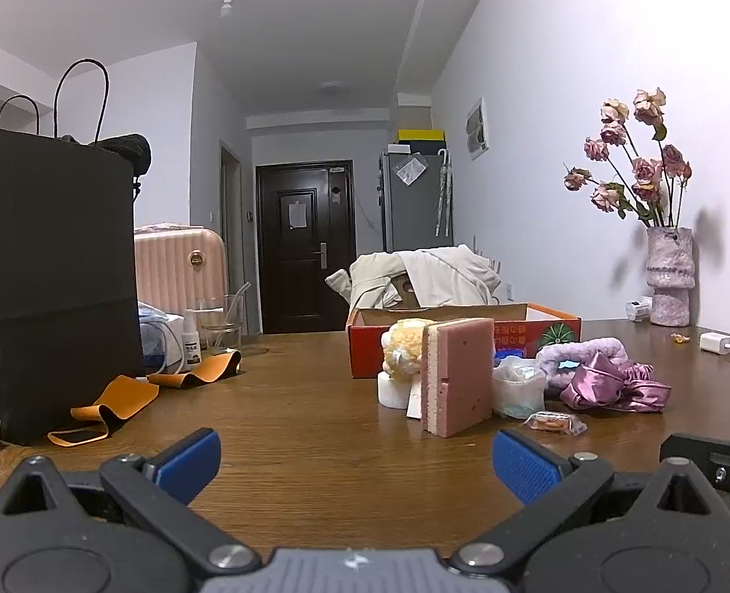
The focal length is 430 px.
i need the depth for the desk at (302, 402)
Measure in centimeters. Digits only.
Answer: 47
Quick one: point (451, 136) or the red box at (367, 352), which is farther out from the camera?
Answer: point (451, 136)
Checking: how far is point (599, 216) from my camera right now? Measure in centimeters. Digits only.
Answer: 130
How far is point (93, 91) away from the pink sponge at (460, 376)? Measure in centimeters. Digits only.
Answer: 371
